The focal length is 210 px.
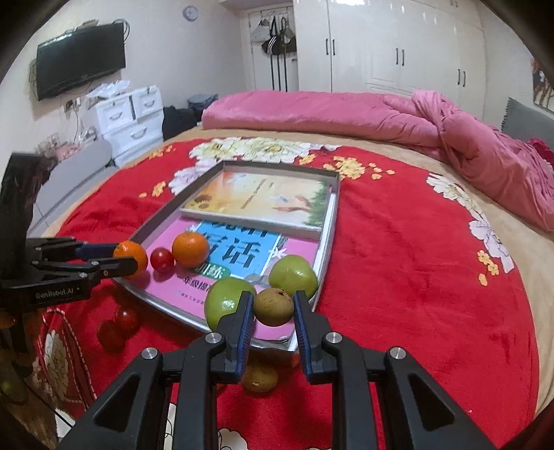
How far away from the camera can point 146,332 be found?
0.168 metres

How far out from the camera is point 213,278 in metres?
0.212

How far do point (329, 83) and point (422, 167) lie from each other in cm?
224.7

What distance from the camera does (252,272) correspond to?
21.7cm

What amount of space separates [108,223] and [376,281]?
0.444 meters

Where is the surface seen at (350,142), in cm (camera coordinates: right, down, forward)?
(22.9, -30.4, 56.7)

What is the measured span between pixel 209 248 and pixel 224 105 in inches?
29.90

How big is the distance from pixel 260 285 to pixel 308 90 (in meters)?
2.682

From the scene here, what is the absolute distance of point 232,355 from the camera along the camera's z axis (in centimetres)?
7.0

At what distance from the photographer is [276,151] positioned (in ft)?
1.511

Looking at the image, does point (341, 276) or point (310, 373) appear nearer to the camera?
point (310, 373)

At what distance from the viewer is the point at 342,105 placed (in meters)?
0.609

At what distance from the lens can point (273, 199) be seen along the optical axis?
1.004 ft

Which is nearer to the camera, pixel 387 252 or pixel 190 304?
pixel 190 304

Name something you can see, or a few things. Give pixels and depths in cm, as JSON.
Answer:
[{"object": "small brown fruit", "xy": [273, 306], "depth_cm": 10.5}]

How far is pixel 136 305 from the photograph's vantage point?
18.8cm

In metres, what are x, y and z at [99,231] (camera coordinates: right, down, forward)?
(-0.328, -0.020, 0.297)

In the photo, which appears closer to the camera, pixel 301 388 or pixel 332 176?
pixel 301 388
